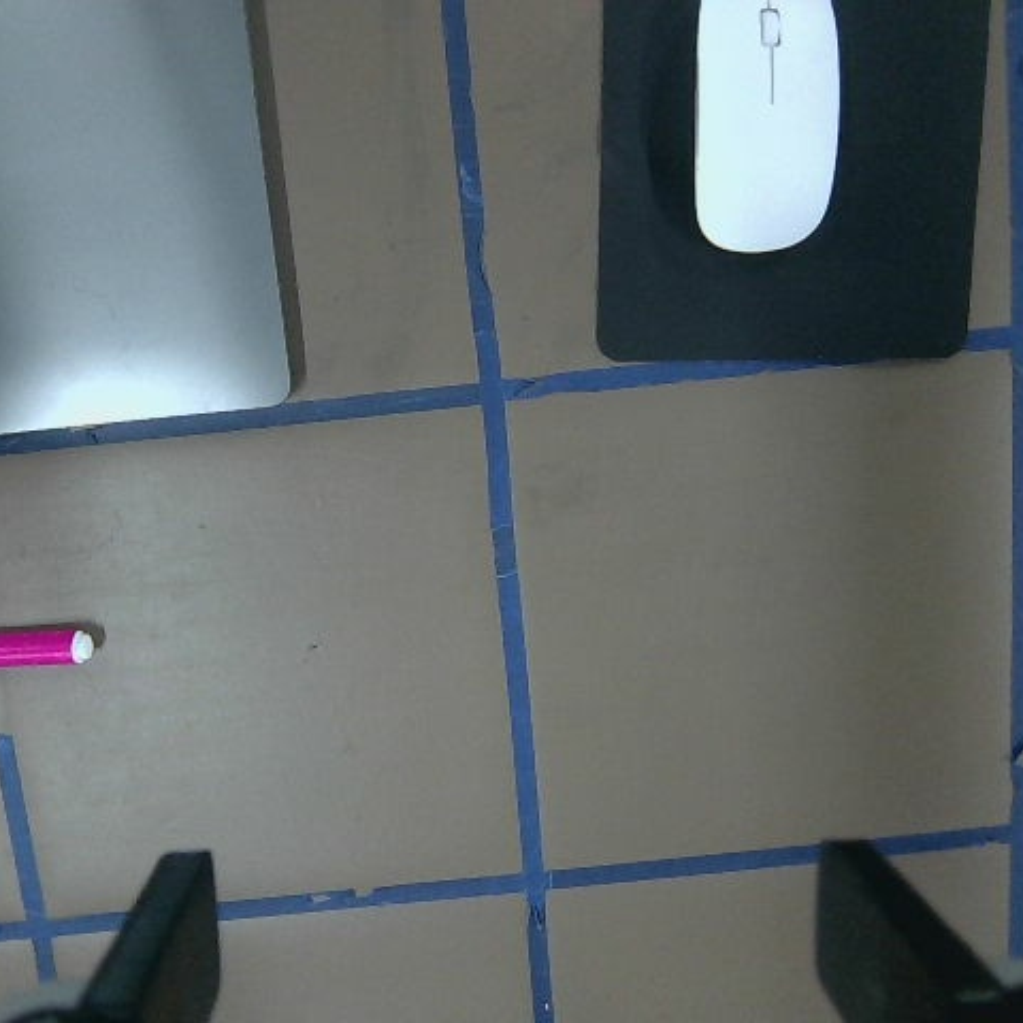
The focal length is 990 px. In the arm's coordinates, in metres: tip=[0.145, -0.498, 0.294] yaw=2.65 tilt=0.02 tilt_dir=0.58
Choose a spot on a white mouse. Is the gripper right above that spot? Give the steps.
White mouse: pixel (766, 52)
Going straight down, the gripper lands at: (471, 566)
Gap right in the picture ≈ 0.124 m
Gap up in the picture ≈ 0.216 m
Picture right, in the arm's axes = (cos(yaw), sin(yaw)) = (cos(2.65), sin(2.65)) = (-0.882, 0.472)
Picture up, in the arm's axes = (-sin(yaw), cos(yaw)) = (-0.472, -0.882)
Move = gap right · picture right + gap up · picture up = 0.124 · (-0.882, 0.472) + 0.216 · (-0.472, -0.882) = (-0.211, -0.132) m
Goal = tip + move = (0.145, -0.498) + (-0.211, -0.132) = (-0.066, -0.630) m
Length of the move = √((-0.211)² + (-0.132)²) = 0.249 m
Lined up (within 0.02 m)? 0.249 ≥ 0.02, so no
